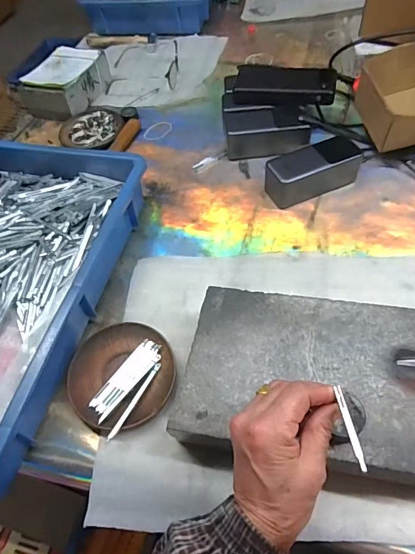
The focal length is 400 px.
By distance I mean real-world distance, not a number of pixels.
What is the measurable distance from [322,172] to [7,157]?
452 mm

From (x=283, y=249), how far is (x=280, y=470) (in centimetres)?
31.0

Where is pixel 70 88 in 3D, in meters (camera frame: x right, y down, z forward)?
(-0.239, -0.328, 0.698)

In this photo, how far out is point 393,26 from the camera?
616 millimetres

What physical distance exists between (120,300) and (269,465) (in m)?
0.297

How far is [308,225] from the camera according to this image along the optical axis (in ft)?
1.765

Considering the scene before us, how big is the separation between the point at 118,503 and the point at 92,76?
2.284ft

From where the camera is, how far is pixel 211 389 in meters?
0.365

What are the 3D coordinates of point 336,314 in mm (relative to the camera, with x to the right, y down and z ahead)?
(128, 37, 396)

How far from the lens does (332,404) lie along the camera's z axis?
29.3cm

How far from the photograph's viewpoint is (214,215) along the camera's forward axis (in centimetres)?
56.4

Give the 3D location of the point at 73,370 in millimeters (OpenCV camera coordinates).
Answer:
(-146, 102, 434)

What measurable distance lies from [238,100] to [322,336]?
0.414 meters

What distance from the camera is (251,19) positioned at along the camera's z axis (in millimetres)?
902

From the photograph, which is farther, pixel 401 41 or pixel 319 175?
pixel 401 41

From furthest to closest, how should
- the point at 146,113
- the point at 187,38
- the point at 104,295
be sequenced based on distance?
the point at 187,38 > the point at 146,113 > the point at 104,295

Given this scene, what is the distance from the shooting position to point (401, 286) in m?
0.475

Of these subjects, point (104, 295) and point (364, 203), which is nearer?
point (104, 295)

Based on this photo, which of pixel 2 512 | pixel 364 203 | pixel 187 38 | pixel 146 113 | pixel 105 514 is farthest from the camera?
pixel 187 38

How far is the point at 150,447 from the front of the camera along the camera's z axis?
396mm

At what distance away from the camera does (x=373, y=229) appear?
52.8 centimetres

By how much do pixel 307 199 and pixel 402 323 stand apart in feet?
0.766

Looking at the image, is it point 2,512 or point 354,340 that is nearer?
point 354,340
